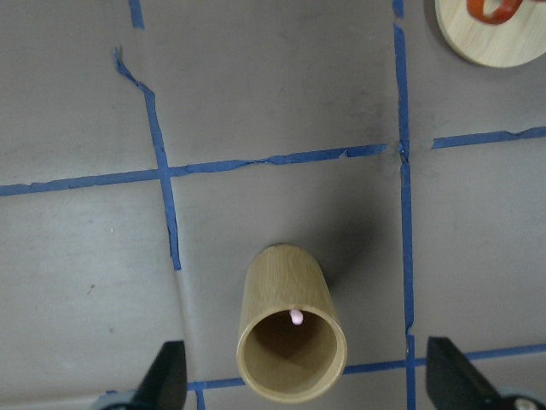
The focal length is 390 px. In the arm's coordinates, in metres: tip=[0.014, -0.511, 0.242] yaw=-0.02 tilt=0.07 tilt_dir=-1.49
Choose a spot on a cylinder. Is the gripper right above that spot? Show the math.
Cylinder: pixel (290, 338)
Going straight down, the gripper lands at: (285, 223)
Gap right in the picture: about 0.002 m
Gap up in the picture: about -0.101 m
Picture right, in the arm's axes = (cos(yaw), sin(yaw)) = (cos(-0.02), sin(-0.02)) = (1.000, -0.020)
Picture up, in the arm's axes = (-sin(yaw), cos(yaw)) = (0.020, 1.000)
Move = gap right * picture right + gap up * picture up = 0.002 * (1.000, -0.020) + (-0.101) * (0.020, 1.000) = (0.000, -0.101) m
New position = tip + move = (0.014, -0.511) + (0.000, -0.101) = (0.014, -0.612) m
Distance to move = sqrt(0.000^2 + (-0.101)^2) = 0.101 m
Lined up (within 0.02 m)? 0.101 >= 0.02, so no
